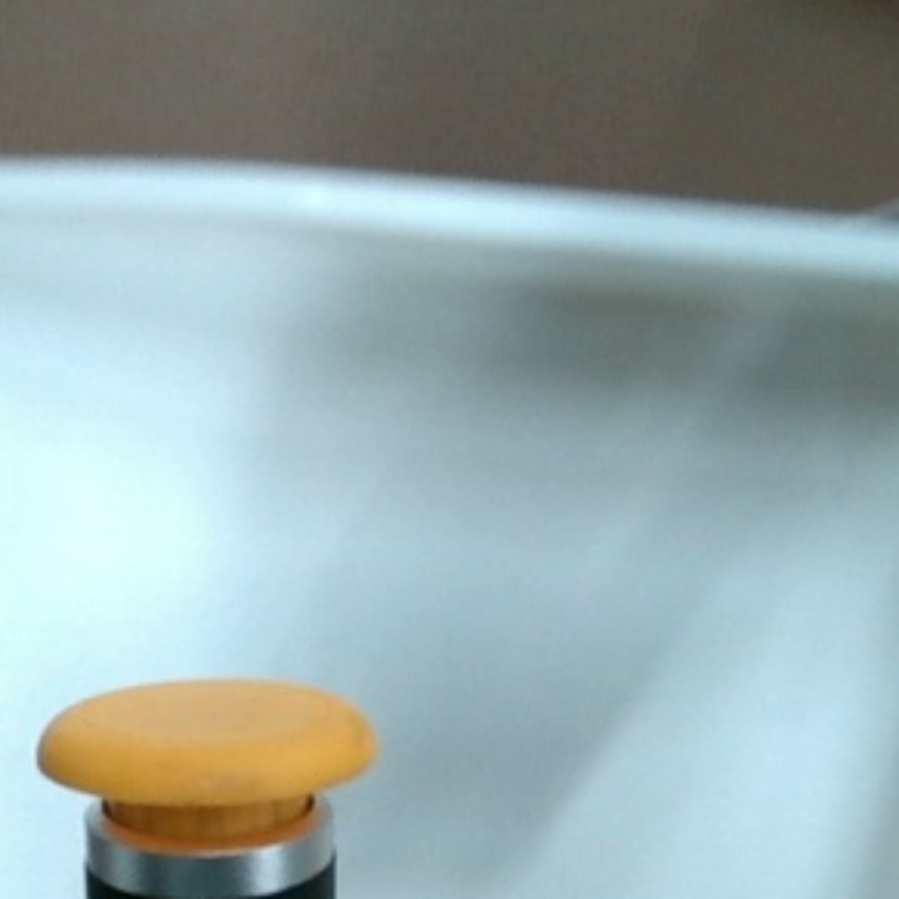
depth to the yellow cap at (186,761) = 5.3 in.
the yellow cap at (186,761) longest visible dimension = 1.5 in.
